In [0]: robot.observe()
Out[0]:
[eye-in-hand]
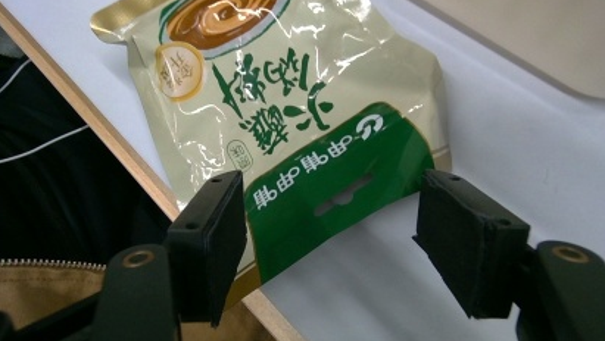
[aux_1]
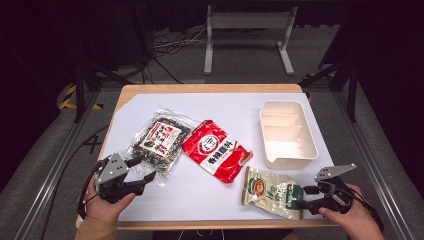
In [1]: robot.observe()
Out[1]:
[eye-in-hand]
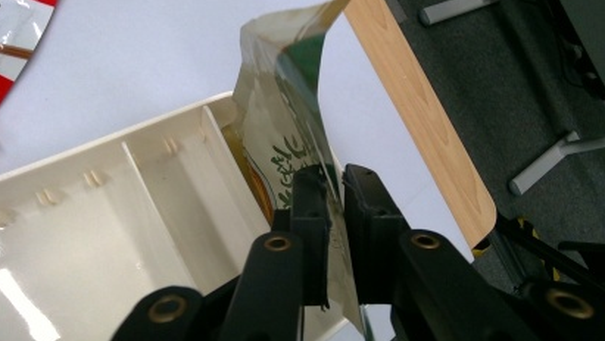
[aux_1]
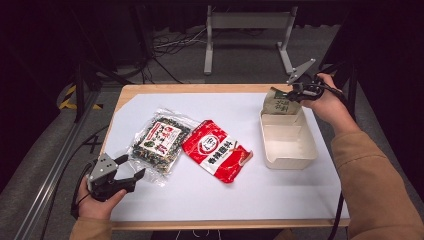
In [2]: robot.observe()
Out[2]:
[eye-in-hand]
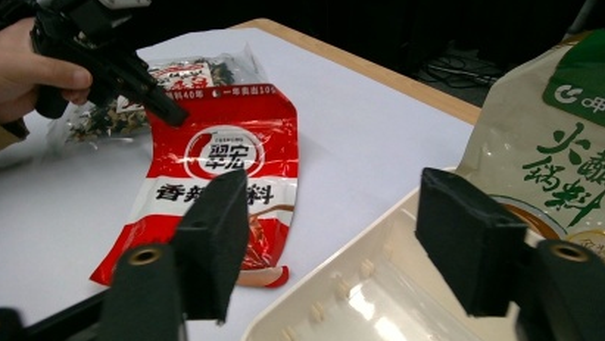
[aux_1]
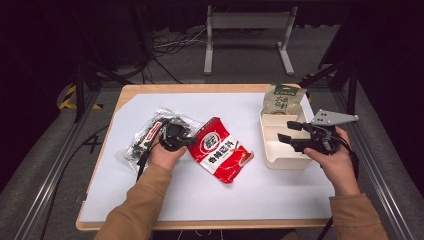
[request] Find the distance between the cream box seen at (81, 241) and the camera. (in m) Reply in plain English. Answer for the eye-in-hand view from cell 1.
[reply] The picture puts the cream box seen at (81, 241) at a depth of 0.201 m.
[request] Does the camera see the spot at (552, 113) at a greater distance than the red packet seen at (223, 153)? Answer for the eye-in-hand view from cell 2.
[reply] No.
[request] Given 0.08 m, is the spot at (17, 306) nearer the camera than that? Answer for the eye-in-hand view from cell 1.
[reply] No.
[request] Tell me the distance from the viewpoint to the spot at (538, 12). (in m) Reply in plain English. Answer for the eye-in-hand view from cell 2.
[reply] Relative to the camera, the spot at (538, 12) sits at a depth of 1.612 m.
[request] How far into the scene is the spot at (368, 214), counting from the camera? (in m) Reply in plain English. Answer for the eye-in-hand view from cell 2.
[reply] Relative to the camera, the spot at (368, 214) sits at a depth of 0.296 m.
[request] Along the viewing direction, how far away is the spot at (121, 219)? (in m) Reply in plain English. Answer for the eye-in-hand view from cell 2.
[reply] The spot at (121, 219) lies at roughly 0.299 m from the camera.
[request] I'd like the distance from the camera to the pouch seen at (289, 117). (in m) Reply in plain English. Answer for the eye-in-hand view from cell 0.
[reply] The pouch seen at (289, 117) is at a depth of 0.155 m.
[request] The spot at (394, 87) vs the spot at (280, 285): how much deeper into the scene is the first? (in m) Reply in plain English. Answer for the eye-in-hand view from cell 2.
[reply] The spot at (394, 87) is farther from the camera than the spot at (280, 285) by 0.231 m.
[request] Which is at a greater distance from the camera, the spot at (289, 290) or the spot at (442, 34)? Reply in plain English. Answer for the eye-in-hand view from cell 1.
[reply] Of the spot at (289, 290) and the spot at (442, 34), the one with the larger depth is the spot at (442, 34).
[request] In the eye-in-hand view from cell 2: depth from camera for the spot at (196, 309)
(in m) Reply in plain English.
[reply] The spot at (196, 309) appears at a camera distance of 0.074 m.
